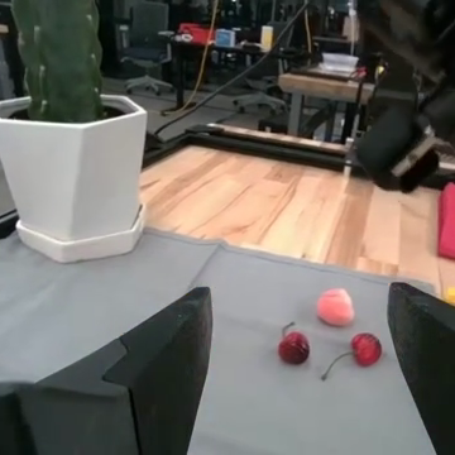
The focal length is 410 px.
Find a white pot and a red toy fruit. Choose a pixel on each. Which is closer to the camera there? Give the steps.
White pot: at (70, 162), depth ≈ 35.1 cm
Red toy fruit: at (295, 345), depth ≈ 30.5 cm
Comparison: 30.5 < 35.1
Closer to the camera: red toy fruit
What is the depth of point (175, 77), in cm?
465.4
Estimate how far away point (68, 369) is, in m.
0.06
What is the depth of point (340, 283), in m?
0.41
